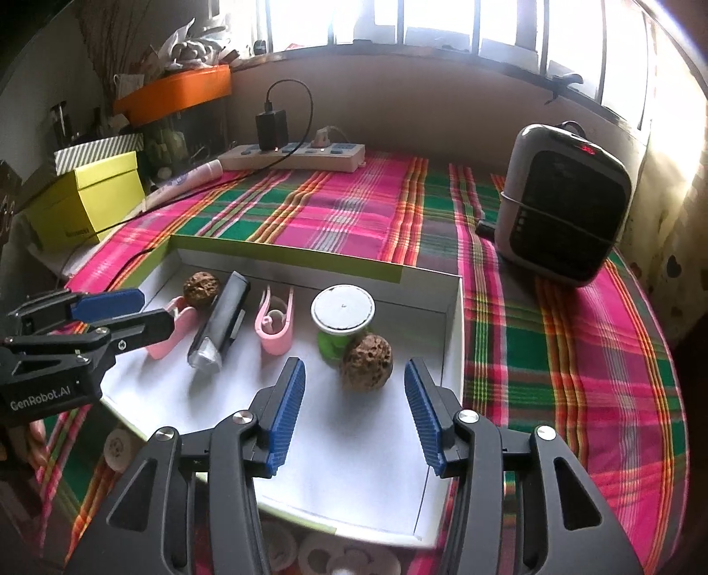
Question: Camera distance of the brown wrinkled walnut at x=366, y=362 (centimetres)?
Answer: 13.0 centimetres.

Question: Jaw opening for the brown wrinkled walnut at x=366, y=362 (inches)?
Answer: Just about 1.1 inches.

